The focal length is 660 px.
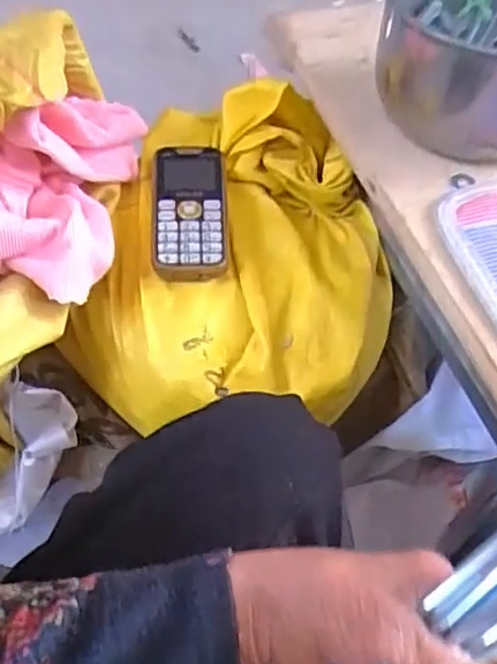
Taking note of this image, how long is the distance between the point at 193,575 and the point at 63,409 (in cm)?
27.3

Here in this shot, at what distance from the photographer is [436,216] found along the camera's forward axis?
0.490m

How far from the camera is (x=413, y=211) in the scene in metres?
0.490

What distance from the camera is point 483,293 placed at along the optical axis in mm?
442

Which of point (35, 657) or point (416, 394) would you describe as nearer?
point (35, 657)

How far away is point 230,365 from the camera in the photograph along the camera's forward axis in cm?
49.7

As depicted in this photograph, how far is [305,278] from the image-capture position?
53.8 cm

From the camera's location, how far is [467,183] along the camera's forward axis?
517 mm

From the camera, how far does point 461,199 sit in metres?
0.503

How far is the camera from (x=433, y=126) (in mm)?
547

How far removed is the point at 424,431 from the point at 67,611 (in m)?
0.368

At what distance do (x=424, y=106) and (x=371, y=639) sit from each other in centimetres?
42.2

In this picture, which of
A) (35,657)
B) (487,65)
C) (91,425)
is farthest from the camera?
(91,425)

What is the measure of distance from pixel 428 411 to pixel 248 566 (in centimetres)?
32.8

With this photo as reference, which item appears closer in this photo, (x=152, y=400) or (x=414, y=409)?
(x=152, y=400)

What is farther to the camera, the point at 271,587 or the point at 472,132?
the point at 472,132

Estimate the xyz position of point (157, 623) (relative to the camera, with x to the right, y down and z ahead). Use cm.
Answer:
(-4.3, 13.5, 29.2)

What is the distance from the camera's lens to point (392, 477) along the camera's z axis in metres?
0.658

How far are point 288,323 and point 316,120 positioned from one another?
217 mm

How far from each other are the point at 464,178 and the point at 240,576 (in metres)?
0.358

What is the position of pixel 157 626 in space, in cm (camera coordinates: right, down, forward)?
(-4.3, 13.7, 29.2)

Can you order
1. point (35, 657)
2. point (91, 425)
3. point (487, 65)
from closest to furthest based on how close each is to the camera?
1. point (35, 657)
2. point (487, 65)
3. point (91, 425)

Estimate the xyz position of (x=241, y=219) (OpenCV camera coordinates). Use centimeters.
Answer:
(-0.6, -8.9, 57.3)
